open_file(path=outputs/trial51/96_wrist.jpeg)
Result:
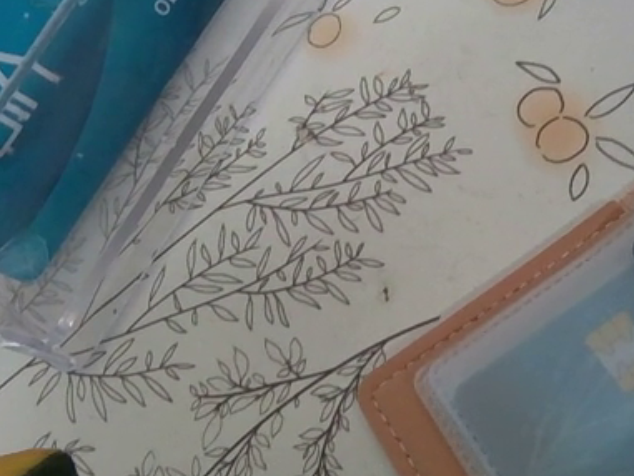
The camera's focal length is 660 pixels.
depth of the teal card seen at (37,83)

The estimated depth of the teal card seen at (37,83) from the camera is 13.6 centimeters.

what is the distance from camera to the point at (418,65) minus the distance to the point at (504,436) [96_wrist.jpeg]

Along the optical axis, the point at (418,65) is offset behind the point at (504,436) by 2.6 centimeters.

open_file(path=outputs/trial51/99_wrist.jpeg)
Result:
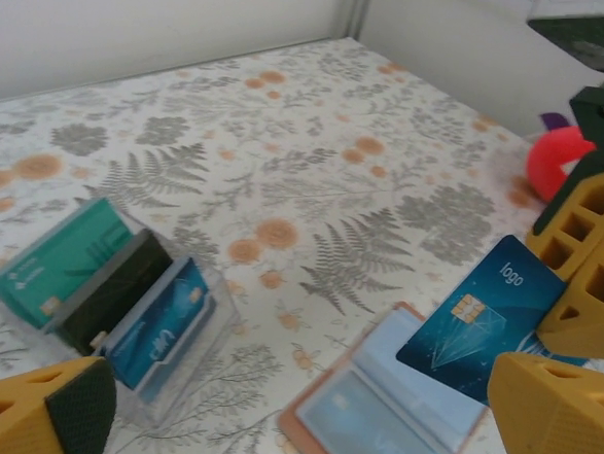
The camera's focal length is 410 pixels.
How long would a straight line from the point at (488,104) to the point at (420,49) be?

The real-world distance between the point at (488,104) and the point at (420,49) is approximately 17.5 centimeters.

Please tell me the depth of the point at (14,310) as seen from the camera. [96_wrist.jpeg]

From where the picture was taken, the point at (14,310) is about 14.7 centimeters away.

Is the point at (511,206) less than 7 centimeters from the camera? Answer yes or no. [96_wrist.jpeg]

no

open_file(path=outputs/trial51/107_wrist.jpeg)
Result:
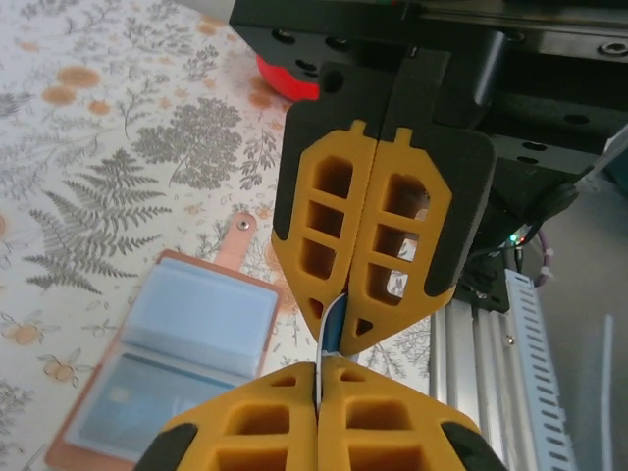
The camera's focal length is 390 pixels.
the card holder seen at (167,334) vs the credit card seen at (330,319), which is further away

Ranking the card holder seen at (167,334) and the credit card seen at (330,319) by depth, the farther comes out as the card holder.

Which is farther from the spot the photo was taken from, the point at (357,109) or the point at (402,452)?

As for the point at (357,109) and the point at (402,452), the farther away is the point at (357,109).

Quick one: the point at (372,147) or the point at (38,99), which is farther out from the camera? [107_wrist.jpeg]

Ranking the point at (38,99) and the point at (372,147) by depth, the farther comes out as the point at (38,99).

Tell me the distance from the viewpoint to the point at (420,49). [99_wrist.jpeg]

The depth of the point at (420,49) is 80.9 centimeters.

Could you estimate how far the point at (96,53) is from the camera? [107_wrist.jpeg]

Seen from the camera, the point at (96,53) lies at a depth of 45.2 centimeters.

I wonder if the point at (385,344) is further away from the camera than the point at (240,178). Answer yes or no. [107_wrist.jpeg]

no

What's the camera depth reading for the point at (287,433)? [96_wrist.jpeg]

The point at (287,433) lies at roughly 12.6 centimeters from the camera.

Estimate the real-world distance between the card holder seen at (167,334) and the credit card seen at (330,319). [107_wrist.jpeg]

Taking depth into account, the card holder seen at (167,334) and the credit card seen at (330,319) are 19.8 centimeters apart.

